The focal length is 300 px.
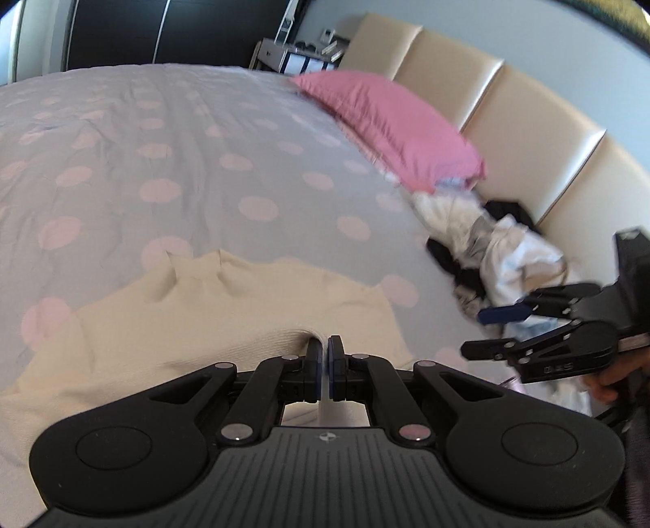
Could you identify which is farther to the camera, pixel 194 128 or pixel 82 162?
pixel 194 128

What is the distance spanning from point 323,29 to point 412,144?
5.289 feet

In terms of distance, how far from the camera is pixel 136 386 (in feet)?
0.769

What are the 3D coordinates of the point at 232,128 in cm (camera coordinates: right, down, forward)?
(-24.1, -36.2, 67.9)

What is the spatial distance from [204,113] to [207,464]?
0.855 metres

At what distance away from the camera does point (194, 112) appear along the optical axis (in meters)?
0.679

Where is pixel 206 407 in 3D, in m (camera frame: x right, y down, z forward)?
(-0.031, 0.036, 0.068)

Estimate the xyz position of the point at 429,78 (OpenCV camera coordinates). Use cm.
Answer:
(45.0, -85.1, 108.1)

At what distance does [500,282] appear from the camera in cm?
48.3

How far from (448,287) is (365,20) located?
63.45 inches

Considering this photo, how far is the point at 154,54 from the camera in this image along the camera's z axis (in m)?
1.468

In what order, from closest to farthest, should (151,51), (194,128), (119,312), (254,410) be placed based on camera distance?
(254,410), (119,312), (194,128), (151,51)

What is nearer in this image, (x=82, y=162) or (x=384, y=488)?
(x=384, y=488)

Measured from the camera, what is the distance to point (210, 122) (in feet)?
2.194

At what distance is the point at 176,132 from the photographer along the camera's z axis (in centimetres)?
57.7

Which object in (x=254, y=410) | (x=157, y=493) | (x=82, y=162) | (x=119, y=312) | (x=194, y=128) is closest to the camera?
(x=157, y=493)

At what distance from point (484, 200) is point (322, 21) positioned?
5.960 ft

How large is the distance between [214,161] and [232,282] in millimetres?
313

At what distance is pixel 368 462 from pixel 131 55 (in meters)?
2.466

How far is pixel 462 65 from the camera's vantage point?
0.936m

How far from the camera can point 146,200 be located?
15.97 inches

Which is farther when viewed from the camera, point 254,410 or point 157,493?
point 254,410

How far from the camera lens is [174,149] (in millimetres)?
526
